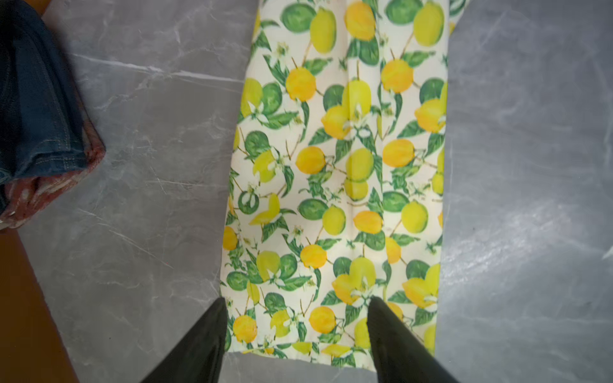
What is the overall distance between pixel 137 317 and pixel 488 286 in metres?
0.400

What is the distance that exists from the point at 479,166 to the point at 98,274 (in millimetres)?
476

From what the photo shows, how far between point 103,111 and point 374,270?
38.3cm

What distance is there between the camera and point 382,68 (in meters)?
0.163

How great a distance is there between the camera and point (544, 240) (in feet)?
0.524

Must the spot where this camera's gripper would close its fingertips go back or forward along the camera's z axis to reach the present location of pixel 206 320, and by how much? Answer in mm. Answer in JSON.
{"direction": "back", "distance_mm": 17}

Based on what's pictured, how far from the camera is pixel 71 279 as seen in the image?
0.330 m

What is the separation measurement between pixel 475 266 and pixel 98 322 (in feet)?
1.570

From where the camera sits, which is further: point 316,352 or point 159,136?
point 159,136

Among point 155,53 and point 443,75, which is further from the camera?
point 155,53

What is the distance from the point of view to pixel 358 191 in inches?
6.57

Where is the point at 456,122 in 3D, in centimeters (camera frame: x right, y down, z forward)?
(12.7, -5.0, 17.3)

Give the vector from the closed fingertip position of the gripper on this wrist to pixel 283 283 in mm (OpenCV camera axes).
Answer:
(-13, 30, 99)

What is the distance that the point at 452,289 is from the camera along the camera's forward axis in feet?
0.590

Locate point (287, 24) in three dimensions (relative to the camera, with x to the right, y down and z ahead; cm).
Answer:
(-0.8, -10.9, 15.3)

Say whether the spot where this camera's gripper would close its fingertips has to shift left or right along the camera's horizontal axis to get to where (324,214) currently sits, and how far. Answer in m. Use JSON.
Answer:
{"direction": "right", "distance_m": 0.022}

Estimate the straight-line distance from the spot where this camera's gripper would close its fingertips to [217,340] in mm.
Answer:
33

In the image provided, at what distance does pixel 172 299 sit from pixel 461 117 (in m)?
0.358

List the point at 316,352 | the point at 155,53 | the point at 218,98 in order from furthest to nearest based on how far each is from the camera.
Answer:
the point at 155,53 > the point at 218,98 > the point at 316,352

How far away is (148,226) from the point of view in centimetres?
27.7

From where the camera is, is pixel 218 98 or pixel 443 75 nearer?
pixel 443 75

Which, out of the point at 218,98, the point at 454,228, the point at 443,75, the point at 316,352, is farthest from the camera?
the point at 218,98

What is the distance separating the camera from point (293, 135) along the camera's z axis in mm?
171

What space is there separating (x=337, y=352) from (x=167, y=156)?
0.900ft

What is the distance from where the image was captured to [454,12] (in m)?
0.158

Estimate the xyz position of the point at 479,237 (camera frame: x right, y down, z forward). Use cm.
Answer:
(14.5, 3.8, 17.2)

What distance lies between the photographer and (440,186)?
167 mm
